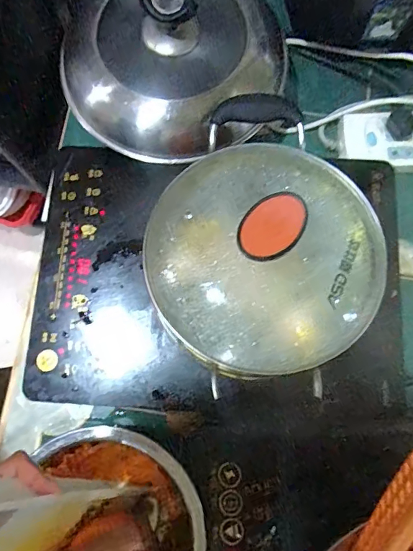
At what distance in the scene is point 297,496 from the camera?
456 millimetres

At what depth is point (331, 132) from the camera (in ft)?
1.871

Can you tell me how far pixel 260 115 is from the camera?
42.7 centimetres

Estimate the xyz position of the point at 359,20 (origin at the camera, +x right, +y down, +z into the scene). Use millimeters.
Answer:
(183, -306, 529)

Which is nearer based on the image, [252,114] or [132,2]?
[252,114]

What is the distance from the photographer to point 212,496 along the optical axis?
453 millimetres

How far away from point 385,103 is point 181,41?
271mm

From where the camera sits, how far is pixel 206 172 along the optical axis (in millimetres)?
434

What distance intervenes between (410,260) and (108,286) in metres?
0.367

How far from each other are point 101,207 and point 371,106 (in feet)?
1.173

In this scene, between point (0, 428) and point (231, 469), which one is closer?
point (231, 469)

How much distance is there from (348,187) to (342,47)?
0.262 metres

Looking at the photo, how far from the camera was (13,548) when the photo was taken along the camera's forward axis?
0.359m

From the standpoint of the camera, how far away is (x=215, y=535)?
44.6 cm

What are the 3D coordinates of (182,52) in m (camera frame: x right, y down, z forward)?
(-0.026, -0.240, 0.472)

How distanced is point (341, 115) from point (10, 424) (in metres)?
0.547

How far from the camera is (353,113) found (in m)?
0.563

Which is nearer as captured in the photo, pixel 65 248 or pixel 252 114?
pixel 252 114

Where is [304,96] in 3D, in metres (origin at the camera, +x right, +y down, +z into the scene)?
(0.136, -0.252, 0.622)

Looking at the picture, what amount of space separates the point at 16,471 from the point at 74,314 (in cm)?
19.3

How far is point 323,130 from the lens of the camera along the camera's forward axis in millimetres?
577
